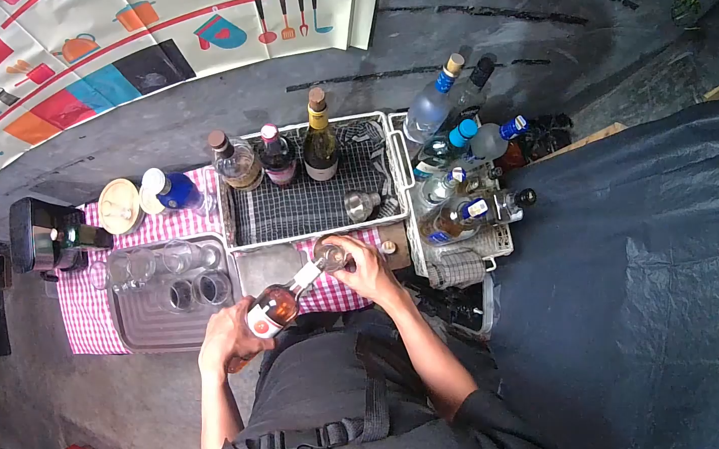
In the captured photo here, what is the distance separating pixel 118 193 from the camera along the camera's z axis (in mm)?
676

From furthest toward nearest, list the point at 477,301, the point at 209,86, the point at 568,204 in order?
the point at 477,301 → the point at 568,204 → the point at 209,86

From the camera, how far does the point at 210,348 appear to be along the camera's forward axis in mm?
424

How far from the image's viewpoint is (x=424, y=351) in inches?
17.97

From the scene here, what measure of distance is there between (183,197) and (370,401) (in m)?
0.55

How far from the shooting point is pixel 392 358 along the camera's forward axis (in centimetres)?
46.3

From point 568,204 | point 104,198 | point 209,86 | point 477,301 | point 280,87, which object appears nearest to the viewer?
point 209,86

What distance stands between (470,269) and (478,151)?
258mm

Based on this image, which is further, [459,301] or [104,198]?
[459,301]

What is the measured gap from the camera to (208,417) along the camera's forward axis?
0.38 m

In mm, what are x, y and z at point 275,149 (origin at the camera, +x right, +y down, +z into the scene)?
(-146, -132, 521)

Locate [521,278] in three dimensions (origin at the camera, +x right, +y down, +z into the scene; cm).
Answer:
(44.5, 15.1, 75.9)

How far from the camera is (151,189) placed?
502mm

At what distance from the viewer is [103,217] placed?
657mm

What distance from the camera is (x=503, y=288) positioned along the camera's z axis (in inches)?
33.83

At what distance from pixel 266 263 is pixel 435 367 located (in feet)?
1.45

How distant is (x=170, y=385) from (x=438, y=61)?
1880 millimetres

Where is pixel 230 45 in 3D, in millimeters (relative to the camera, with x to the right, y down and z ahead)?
(-182, -257, 363)

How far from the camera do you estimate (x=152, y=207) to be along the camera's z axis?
678mm

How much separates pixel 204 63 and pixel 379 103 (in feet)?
1.37

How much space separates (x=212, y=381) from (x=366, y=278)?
0.988 feet

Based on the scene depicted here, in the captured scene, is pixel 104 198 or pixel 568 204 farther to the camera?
pixel 104 198

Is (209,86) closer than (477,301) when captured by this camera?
Yes
